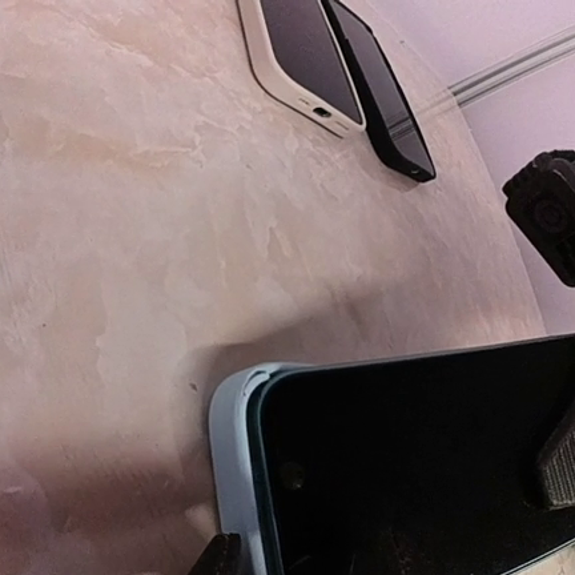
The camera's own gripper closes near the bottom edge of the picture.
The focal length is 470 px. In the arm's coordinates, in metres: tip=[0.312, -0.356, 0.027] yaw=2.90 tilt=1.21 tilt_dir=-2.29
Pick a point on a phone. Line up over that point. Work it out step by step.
Phone: pixel (397, 139)
Going straight down, the gripper lands at: (301, 553)
Gap right in the image ≈ 0.091 m
Gap up in the image ≈ 0.226 m
Image right, in the arm's axes = (cos(yaw), sin(yaw)) = (cos(2.90), sin(2.90)) = (-0.971, 0.239)
Image up, in the arm's axes = (-sin(yaw), cos(yaw)) = (-0.239, -0.971)
Move = gap right × image right + gap up × image up = 0.091 × (-0.971, 0.239) + 0.226 × (-0.239, -0.971) = (-0.142, -0.198) m
Goal = tip + move = (0.312, -0.356) + (-0.142, -0.198) = (0.170, -0.554) m
Length of the move = √((-0.142)² + (-0.198)²) = 0.244 m
Already lined up (within 0.02 m)? 0.244 ≥ 0.02, so no
